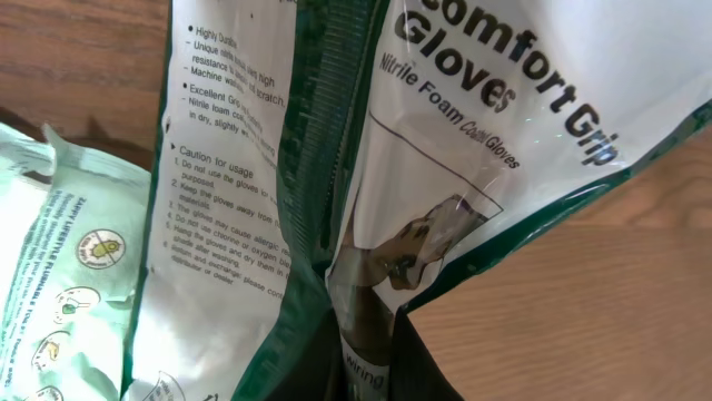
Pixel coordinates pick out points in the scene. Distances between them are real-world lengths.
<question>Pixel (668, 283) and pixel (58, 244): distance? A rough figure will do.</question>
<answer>39cm</answer>
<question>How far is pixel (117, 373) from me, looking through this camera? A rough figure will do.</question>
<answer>12cm</answer>
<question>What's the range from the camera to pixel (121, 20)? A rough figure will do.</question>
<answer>15cm</answer>
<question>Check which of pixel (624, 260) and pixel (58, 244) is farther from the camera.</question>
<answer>pixel (624, 260)</answer>
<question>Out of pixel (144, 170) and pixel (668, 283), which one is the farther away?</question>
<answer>pixel (668, 283)</answer>
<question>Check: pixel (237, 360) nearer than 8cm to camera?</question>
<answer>no</answer>
